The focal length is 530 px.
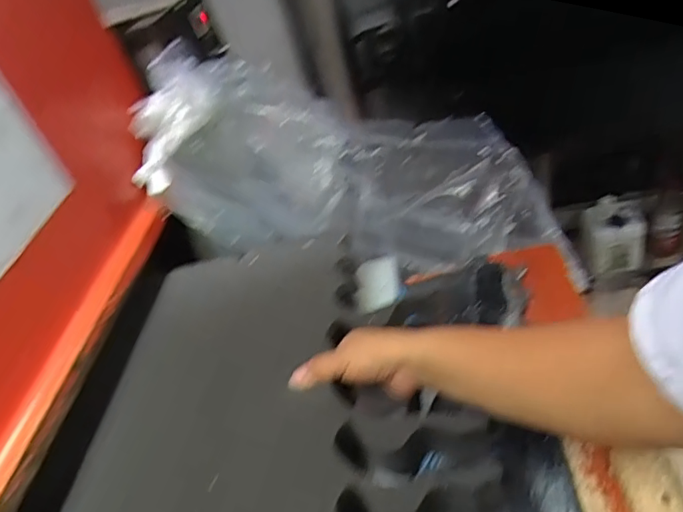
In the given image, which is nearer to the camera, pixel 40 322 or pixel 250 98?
pixel 40 322

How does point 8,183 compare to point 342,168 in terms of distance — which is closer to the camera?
point 8,183

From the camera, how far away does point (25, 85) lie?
0.694 meters

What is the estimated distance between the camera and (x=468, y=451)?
1.565 ft

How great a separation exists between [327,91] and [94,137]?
92.6 centimetres

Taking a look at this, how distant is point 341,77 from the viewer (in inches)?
58.06

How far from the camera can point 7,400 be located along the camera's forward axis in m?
0.467

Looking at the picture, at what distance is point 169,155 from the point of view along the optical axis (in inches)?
26.53

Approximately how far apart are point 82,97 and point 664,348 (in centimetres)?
72.5

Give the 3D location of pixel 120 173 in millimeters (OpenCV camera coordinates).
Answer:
(-312, -117, 744)

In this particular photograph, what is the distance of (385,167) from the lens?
822 millimetres

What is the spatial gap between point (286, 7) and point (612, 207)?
1386 mm

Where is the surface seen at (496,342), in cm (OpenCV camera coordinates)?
(13.2, 7.3, 44.9)

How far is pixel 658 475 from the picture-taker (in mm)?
419

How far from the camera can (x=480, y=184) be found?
0.788m

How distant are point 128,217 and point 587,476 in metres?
0.614

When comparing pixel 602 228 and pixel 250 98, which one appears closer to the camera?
pixel 250 98

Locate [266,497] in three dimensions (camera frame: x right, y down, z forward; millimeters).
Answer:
(-69, 223, 487)

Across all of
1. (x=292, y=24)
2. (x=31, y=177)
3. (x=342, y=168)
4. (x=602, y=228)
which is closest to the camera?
(x=31, y=177)

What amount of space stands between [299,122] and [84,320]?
1.281 ft

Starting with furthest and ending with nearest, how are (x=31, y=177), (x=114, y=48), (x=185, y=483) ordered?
(x=114, y=48)
(x=31, y=177)
(x=185, y=483)

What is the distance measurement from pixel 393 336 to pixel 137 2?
0.769 m

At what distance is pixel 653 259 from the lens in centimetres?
199.4
